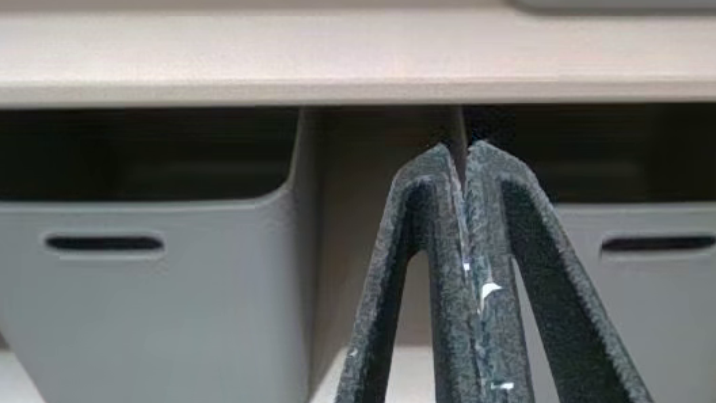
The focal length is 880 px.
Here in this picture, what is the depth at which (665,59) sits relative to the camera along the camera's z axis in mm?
495

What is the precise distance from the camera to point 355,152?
0.943m

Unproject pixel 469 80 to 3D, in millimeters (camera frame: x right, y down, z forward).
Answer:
(62, -67, 487)

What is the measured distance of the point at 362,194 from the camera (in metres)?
0.908

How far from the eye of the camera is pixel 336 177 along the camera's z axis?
92.3 cm

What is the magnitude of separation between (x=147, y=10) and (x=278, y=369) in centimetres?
32.7

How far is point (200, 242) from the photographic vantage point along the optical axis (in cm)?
60.3

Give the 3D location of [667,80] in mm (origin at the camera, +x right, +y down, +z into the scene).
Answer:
(174, -68, 488)

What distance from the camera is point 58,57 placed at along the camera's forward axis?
506 mm

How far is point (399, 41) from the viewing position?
50.8 centimetres

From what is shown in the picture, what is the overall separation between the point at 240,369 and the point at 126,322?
107mm

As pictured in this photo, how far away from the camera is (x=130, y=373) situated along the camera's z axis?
73.0cm

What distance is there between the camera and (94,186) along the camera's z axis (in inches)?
34.41

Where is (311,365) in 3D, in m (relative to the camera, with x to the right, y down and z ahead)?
(-0.042, 0.149, 0.801)
